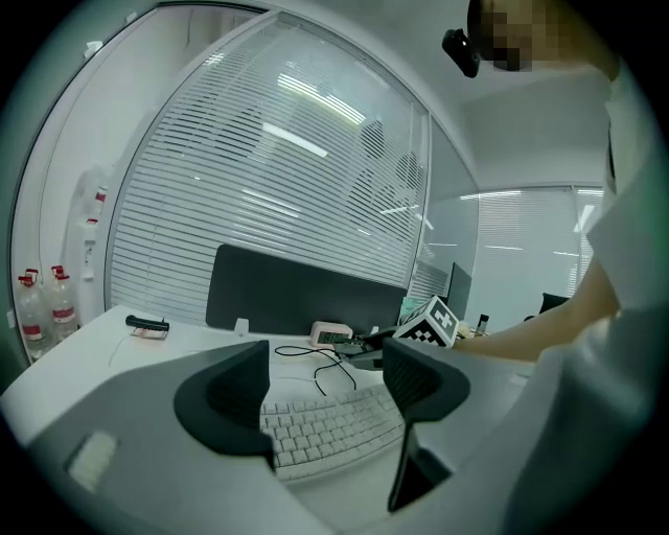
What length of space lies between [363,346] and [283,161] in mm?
588

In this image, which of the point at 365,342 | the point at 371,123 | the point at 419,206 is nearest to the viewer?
the point at 365,342

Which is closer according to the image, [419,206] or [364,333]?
[364,333]

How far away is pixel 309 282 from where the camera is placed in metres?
0.49

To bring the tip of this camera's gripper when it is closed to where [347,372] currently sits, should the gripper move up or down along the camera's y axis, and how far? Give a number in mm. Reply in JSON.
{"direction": "down", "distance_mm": 241}

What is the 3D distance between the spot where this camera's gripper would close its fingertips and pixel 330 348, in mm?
449

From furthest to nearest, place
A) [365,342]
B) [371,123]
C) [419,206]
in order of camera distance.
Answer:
[419,206], [371,123], [365,342]

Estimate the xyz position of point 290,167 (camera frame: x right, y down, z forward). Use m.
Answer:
(-0.144, -0.333, 0.473)

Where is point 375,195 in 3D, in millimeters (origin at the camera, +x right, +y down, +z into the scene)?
(196, -321, 672)

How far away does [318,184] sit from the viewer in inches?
20.90

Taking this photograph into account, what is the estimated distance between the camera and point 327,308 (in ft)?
1.77

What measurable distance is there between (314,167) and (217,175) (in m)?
0.32

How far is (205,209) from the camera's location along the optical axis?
0.36 m

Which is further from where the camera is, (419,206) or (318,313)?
(419,206)

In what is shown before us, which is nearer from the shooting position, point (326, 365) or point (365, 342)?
point (365, 342)

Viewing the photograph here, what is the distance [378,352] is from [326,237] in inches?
16.58

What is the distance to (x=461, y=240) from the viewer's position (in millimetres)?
1251

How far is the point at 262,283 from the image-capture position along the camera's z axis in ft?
1.39

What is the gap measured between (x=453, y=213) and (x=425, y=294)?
2.489 feet

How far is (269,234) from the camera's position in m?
0.47

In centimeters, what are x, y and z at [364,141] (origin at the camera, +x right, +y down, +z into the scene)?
(14.5, -57.7, 61.2)

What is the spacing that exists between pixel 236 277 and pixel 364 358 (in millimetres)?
366

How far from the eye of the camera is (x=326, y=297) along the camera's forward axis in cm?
52.9

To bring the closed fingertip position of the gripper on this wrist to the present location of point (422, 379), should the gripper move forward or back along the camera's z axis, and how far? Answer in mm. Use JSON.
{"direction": "back", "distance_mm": 57}

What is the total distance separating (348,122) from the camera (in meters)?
0.56

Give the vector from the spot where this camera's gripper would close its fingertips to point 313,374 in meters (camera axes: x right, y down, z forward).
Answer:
(-0.057, 0.215, 0.233)

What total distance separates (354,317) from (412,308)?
0.40m
